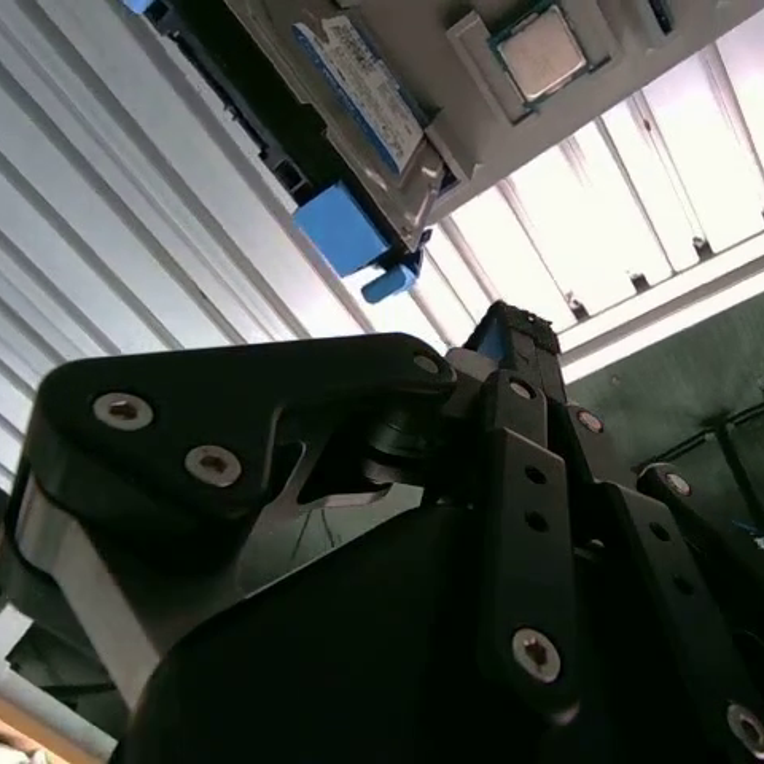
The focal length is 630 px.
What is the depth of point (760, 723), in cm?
6.6
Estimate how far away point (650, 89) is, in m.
0.32
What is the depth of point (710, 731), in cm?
6.2
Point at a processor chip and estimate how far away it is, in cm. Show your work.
Position in the image: (543, 56)
Endpoints: (510, 71), (573, 38)
Apparent size = sqrt((573 - 510)^2 + (71 - 38)^2) = 71 px
True size ≈ 3.3 cm
Distance from the camera = focal length * true size / apparent size = 630 * 3.3 / 71 = 29.3 cm
